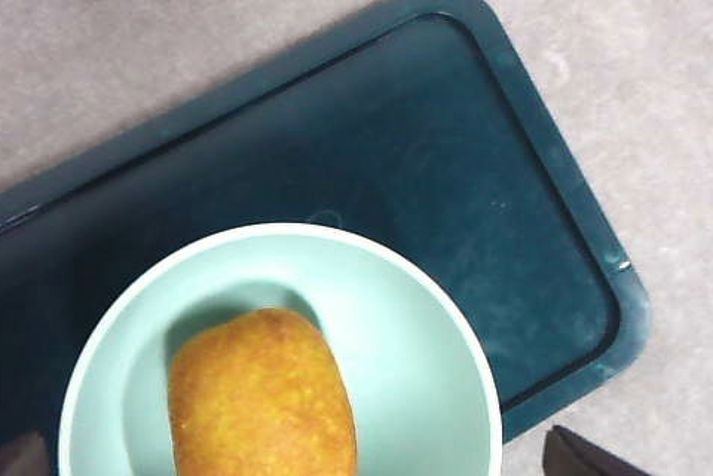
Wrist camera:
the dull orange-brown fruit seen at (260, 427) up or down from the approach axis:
Down.
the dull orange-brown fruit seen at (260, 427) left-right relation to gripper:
Left.
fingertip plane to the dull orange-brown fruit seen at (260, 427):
6 centimeters.
